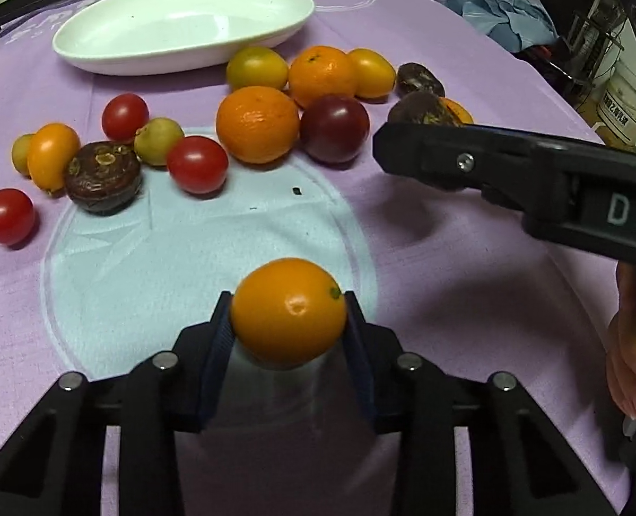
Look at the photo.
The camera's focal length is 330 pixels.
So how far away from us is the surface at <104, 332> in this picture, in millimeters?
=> About 111mm.
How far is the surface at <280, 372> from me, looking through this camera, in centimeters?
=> Roughly 12cm.
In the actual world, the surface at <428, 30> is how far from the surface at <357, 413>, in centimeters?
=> ~40cm
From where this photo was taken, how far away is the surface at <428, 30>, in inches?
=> I'd estimate 12in.
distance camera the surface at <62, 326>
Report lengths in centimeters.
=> Maybe 11cm.
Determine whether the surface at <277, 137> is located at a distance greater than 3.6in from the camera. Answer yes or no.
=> Yes.
